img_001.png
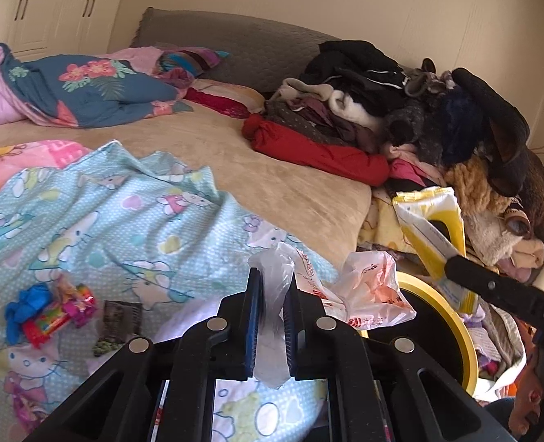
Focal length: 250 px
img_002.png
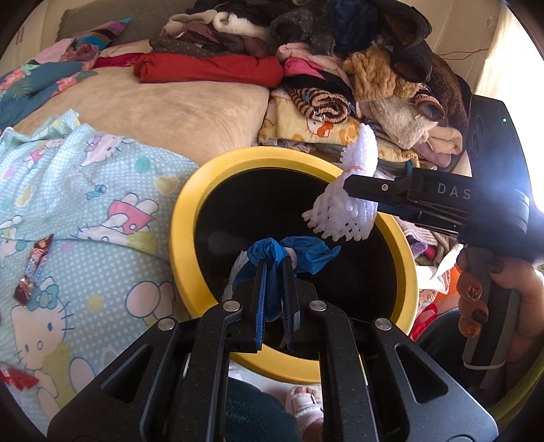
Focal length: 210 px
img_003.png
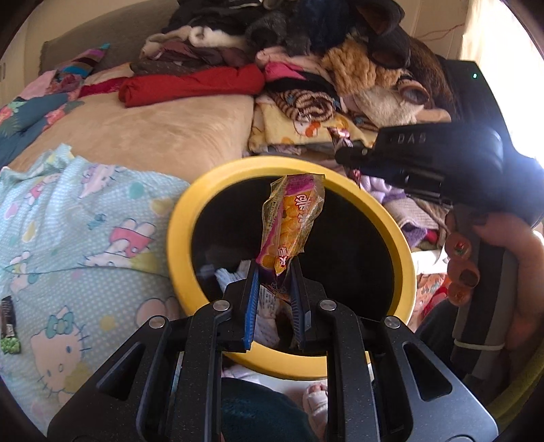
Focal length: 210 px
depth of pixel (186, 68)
57.0 centimetres
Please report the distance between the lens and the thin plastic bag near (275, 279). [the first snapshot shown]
10.6 centimetres
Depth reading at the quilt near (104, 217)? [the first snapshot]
30.4 centimetres
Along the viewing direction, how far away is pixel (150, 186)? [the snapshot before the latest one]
20.2 centimetres
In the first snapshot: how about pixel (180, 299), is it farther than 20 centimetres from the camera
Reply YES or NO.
YES
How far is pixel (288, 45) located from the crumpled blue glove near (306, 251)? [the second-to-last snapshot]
76.2 centimetres
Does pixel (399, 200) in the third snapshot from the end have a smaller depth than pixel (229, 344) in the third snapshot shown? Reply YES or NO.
NO
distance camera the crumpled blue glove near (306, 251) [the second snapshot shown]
13.1 centimetres
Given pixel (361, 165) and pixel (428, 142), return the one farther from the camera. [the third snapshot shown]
pixel (361, 165)
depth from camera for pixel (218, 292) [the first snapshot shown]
29.2 centimetres
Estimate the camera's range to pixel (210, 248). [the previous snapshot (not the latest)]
17.5 centimetres
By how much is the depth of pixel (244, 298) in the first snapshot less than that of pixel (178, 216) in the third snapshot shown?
8.4 centimetres
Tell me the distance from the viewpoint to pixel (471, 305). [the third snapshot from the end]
13.1 centimetres
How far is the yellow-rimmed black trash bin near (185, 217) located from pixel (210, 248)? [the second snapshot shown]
3.6 centimetres
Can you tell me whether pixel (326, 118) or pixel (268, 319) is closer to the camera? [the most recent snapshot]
pixel (268, 319)
